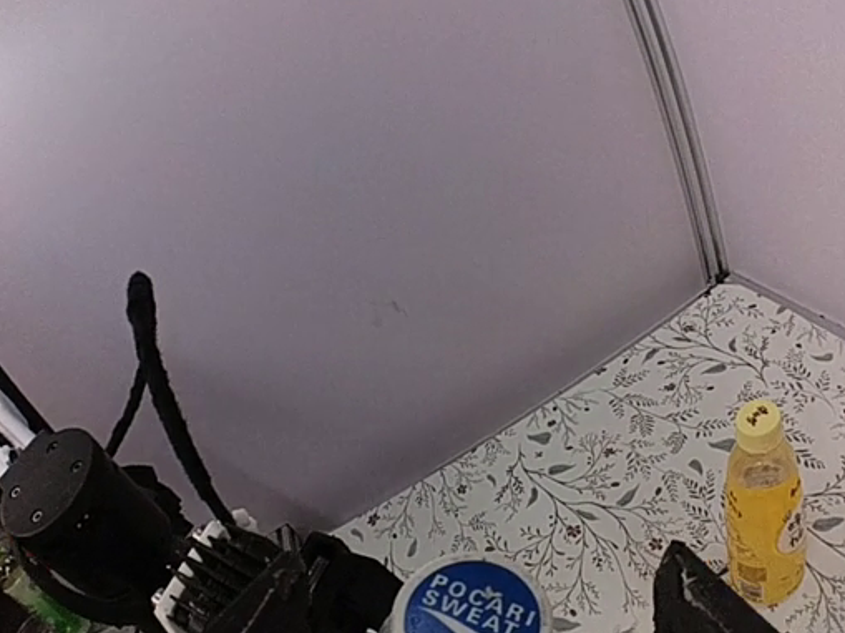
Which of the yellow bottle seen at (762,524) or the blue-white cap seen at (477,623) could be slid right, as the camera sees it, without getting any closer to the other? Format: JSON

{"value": "the yellow bottle"}

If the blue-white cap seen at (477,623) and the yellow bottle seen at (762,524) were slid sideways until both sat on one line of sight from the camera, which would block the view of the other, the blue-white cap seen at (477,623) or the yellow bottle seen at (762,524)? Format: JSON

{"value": "the blue-white cap"}

